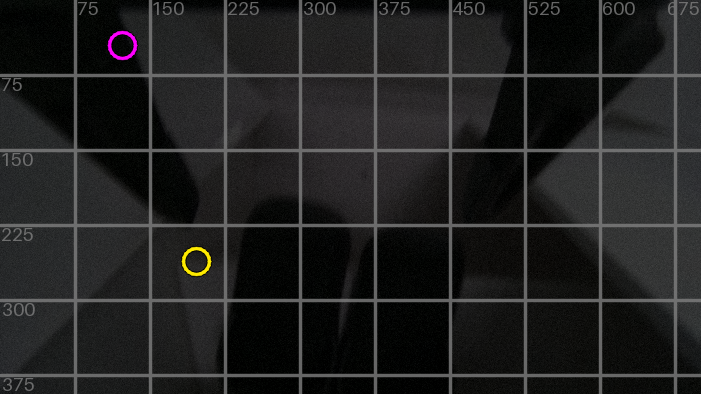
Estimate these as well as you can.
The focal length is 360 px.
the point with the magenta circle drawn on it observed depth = 0.089 metres
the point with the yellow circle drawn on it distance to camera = 0.244 metres
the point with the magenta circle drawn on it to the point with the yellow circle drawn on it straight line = 0.182 metres
